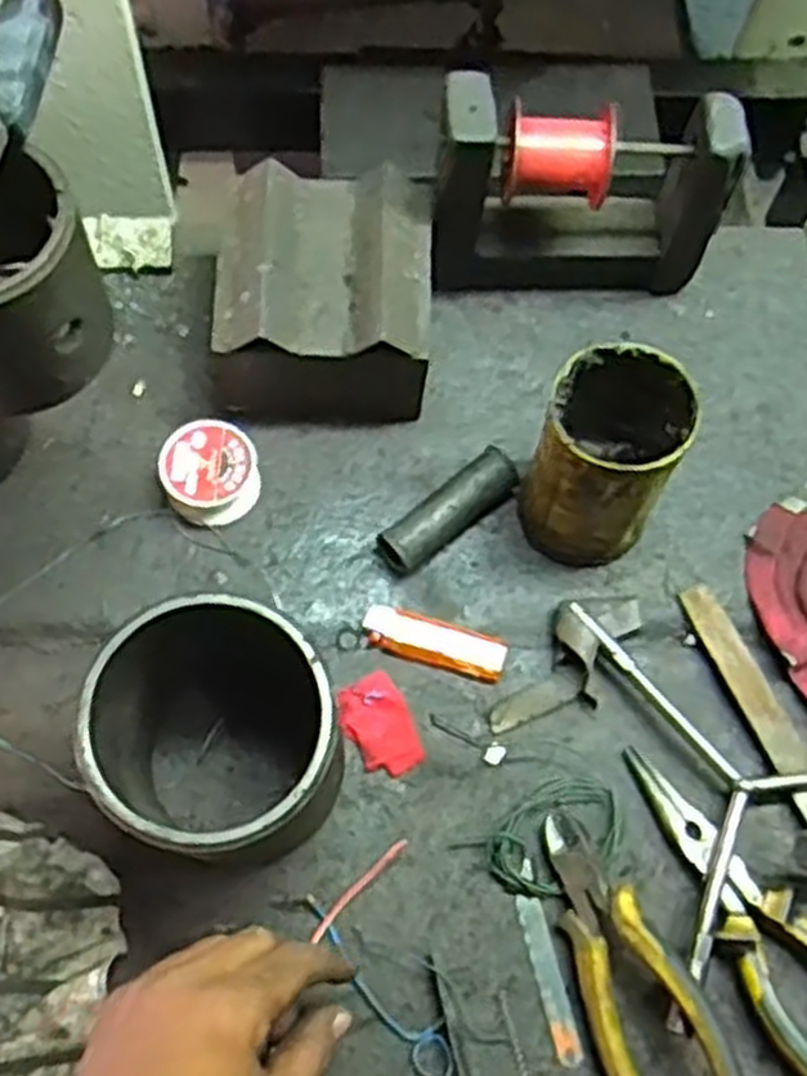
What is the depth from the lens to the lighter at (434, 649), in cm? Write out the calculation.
Opposite edges: (362, 620), (505, 664)
Actual span across the view ≈ 8.3 cm
Span in the image = √((505 − 362)² + (664 − 620)²) = 150 px
Focal length ≈ 1020 px
Distance from the camera = focal length × actual span ÷ span in the image = 1020 × 8.3 ÷ 150 = 56.4 cm
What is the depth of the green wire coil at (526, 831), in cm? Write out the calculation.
Opposite edges: (487, 842), (619, 841)
Actual span across the view ≈ 6.9 cm
Span in the image = √((619 − 487)² + (842 − 841)²) = 132 px
Distance from the camera = focal length × actual span ÷ span in the image = 1020 × 6.9 ÷ 132 = 53.3 cm
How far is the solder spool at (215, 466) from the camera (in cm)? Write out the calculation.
Opposite edges: (209, 418), (209, 528)
Actual span across the view ≈ 6.4 cm
Span in the image = 528 − 418 = 110 px
Distance from the camera = focal length × actual span ÷ span in the image = 1020 × 6.4 ÷ 110 = 59.3 cm
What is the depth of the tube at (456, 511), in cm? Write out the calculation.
Opposite edges: (385, 563), (513, 461)
Actual span across the view ≈ 9.5 cm
Span in the image = √((513 − 385)² + (563 − 461)²) = 164 px
Distance from the camera = focal length × actual span ÷ span in the image = 1020 × 9.5 ÷ 164 = 59.1 cm
